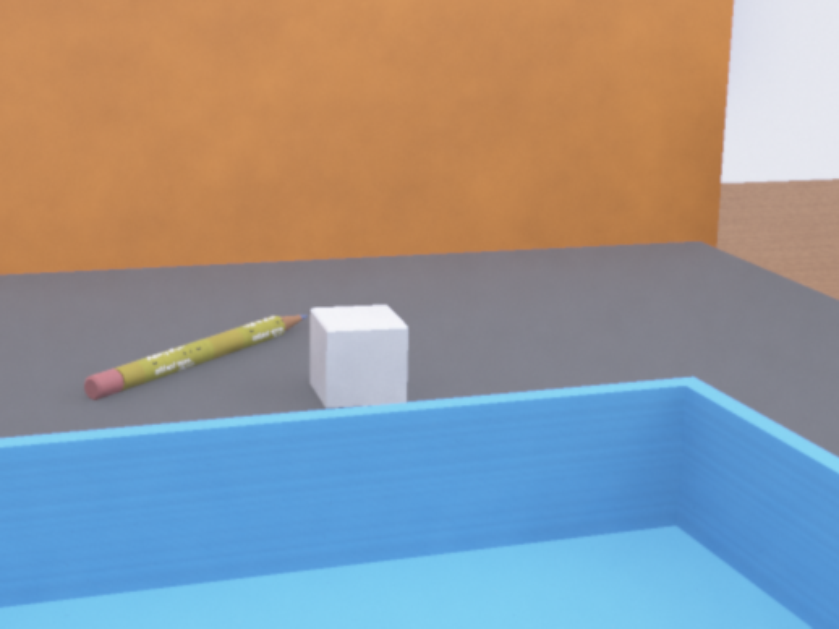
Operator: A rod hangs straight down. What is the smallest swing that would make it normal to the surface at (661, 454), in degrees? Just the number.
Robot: 90
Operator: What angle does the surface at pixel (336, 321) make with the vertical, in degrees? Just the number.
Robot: 89
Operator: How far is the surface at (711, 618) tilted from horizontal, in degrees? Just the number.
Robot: 0
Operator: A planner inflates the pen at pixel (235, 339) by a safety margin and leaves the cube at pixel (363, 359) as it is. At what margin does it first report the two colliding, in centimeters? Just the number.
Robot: 5
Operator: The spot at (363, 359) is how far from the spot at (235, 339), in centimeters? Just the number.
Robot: 9
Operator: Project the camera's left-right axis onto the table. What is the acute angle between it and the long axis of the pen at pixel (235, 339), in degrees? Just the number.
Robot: 57
